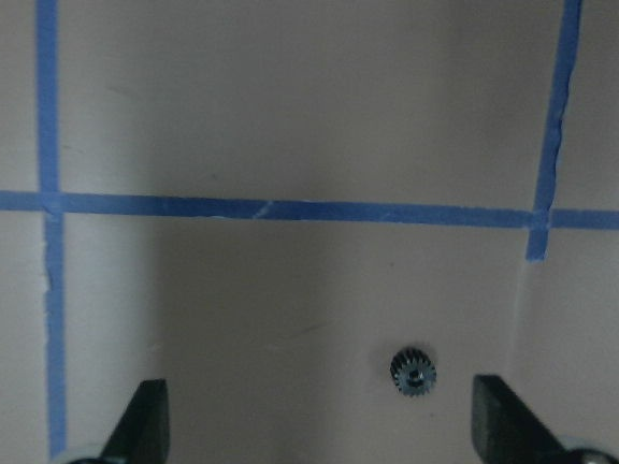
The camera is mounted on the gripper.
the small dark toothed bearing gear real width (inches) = 0.9
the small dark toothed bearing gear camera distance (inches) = 10.3
